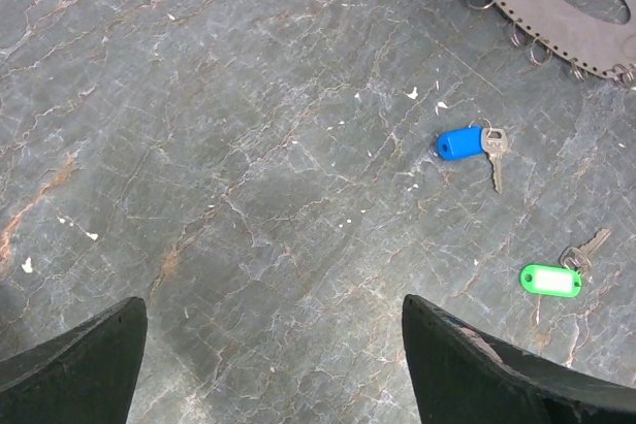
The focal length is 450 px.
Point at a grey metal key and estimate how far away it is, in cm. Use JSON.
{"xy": [494, 138], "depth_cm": 35.3}
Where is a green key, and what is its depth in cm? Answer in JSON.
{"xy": [548, 281], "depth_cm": 34.0}
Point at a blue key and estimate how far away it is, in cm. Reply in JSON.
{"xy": [460, 147], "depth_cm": 34.4}
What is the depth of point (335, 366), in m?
0.318
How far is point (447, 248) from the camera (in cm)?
34.0
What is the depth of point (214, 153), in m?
0.330
